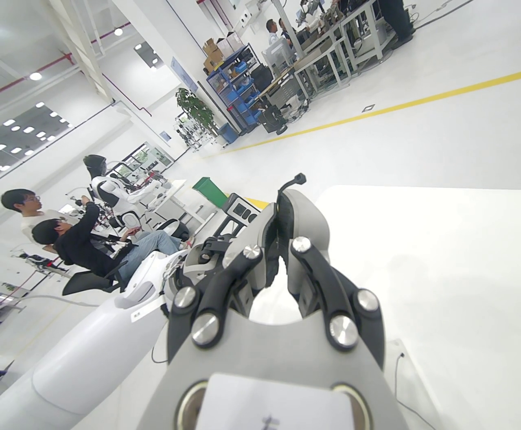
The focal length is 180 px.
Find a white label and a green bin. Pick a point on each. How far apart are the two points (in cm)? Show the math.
White label: at (236, 402), depth ≈ 4.4 cm
Green bin: at (205, 185), depth ≈ 246.9 cm
Gap across the image ≈ 98.9 cm
Depth gap = 246.9 - 4.4 = 242.5 cm
Total distance = √(gap across the image² + depth gap²) = √(98.9² + 242.5²) = 261.9 cm
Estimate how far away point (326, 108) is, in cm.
301.8
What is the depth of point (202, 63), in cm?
430.5
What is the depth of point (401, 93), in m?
2.006
